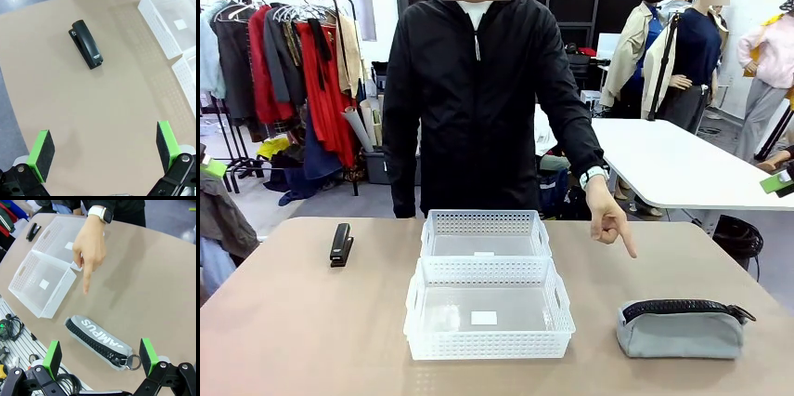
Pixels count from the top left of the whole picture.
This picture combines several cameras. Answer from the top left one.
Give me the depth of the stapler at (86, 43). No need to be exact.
Estimated at 44 cm.
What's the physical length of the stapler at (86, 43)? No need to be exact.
About 12 cm, I think.
